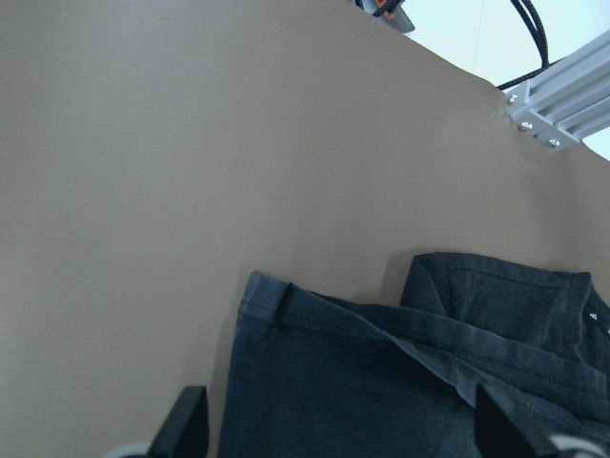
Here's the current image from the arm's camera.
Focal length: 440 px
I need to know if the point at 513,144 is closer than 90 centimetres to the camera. yes
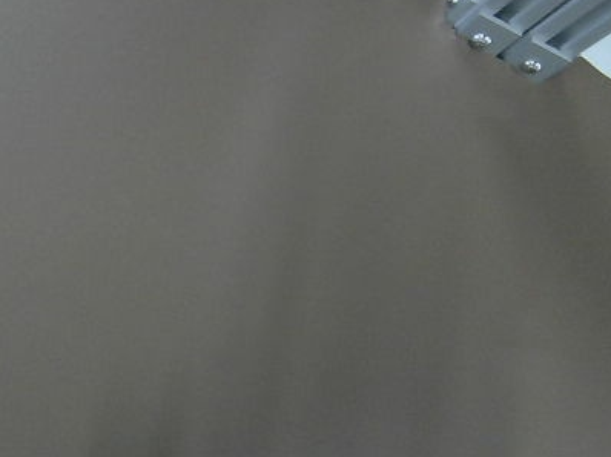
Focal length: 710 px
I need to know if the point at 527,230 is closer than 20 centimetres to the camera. no
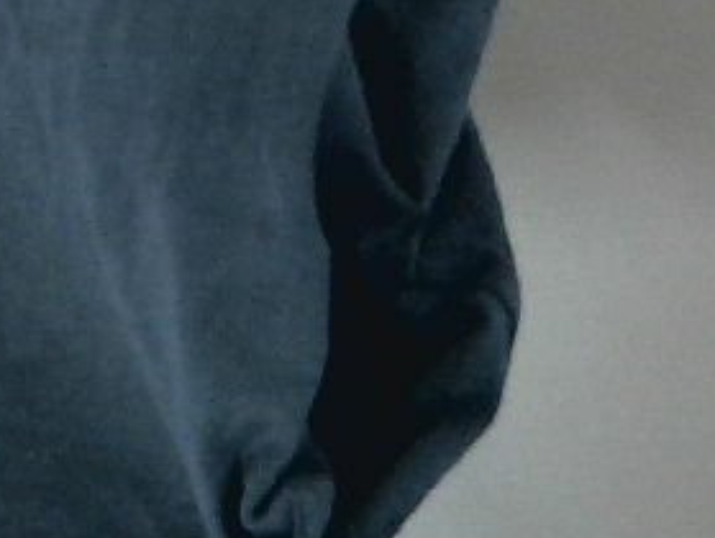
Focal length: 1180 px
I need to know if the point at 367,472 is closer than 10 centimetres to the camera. no
